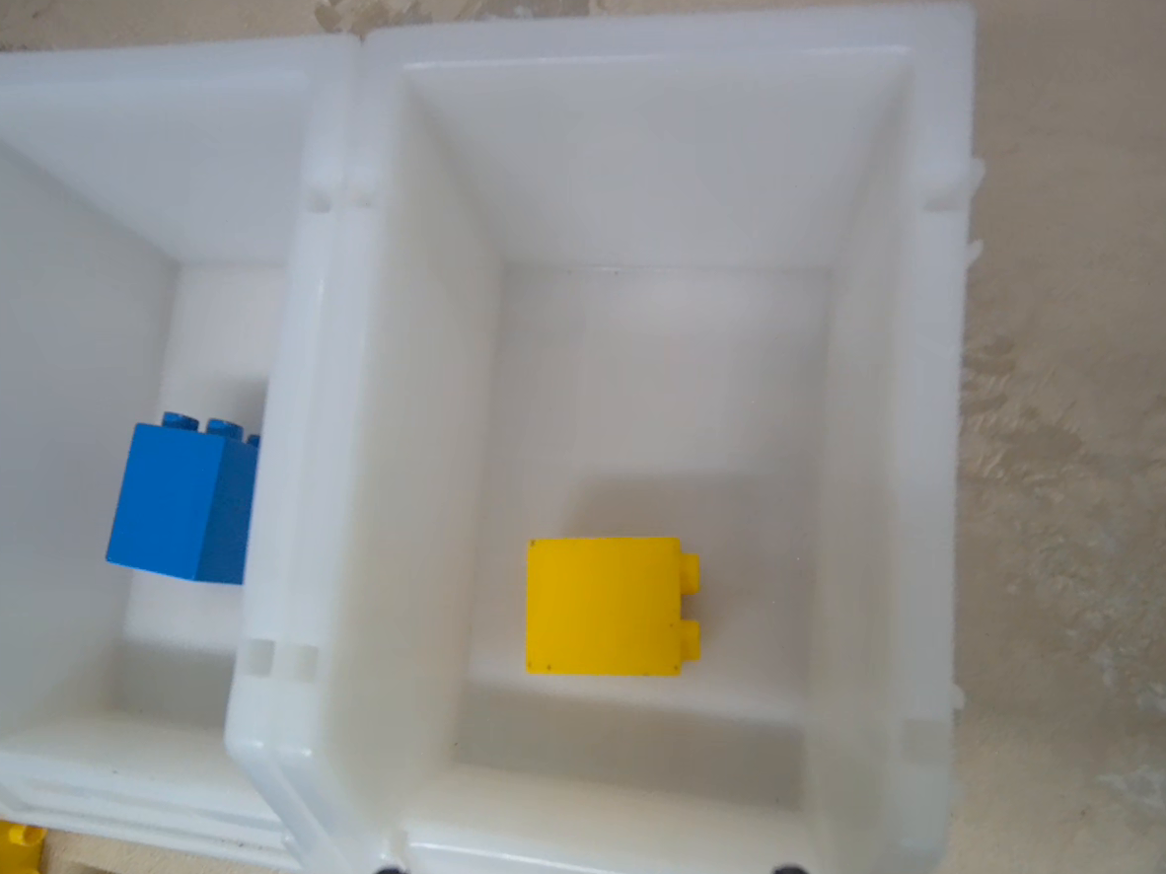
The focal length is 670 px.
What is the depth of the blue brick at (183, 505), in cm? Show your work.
Actual size ≈ 4.1 cm
Opposite edges: (173, 576), (196, 421)
Size in the image = √((196 − 173)² + (576 − 421)²) = 157 px
Distance = focal length × actual size ÷ size in the image = 670 × 4.1 ÷ 157 = 17.5 cm
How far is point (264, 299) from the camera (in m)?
0.225
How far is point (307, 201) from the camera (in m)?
0.140
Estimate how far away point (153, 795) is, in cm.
16.9
